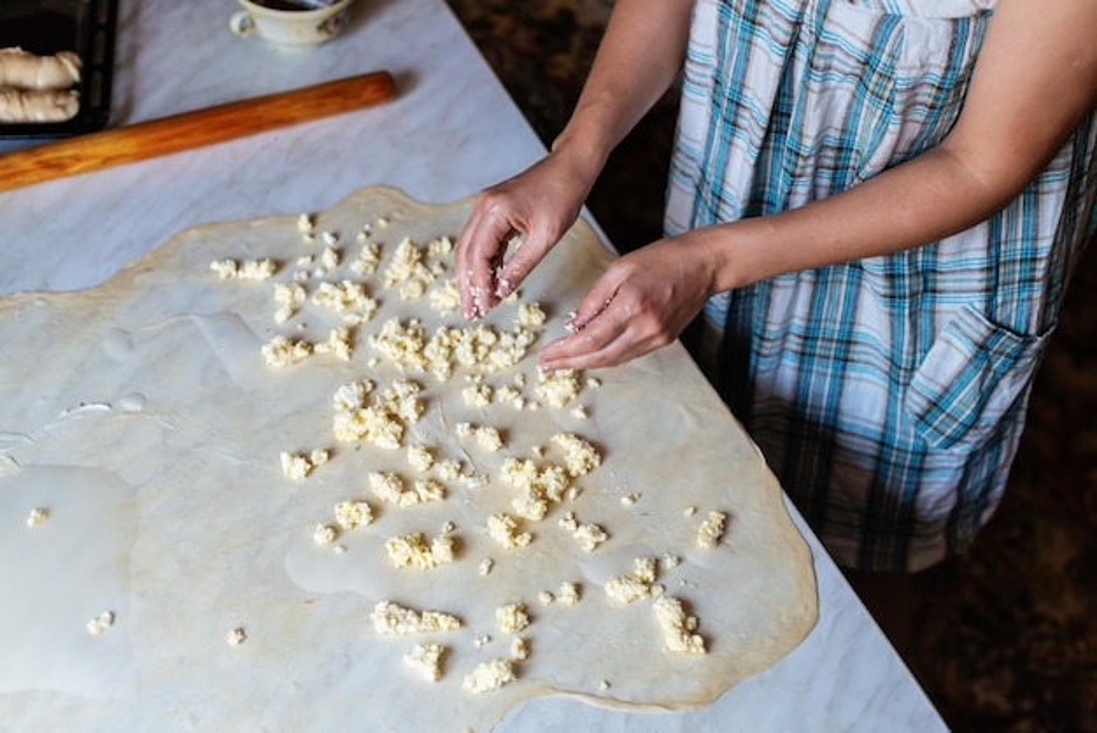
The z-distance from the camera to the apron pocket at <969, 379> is 152.4 centimeters.
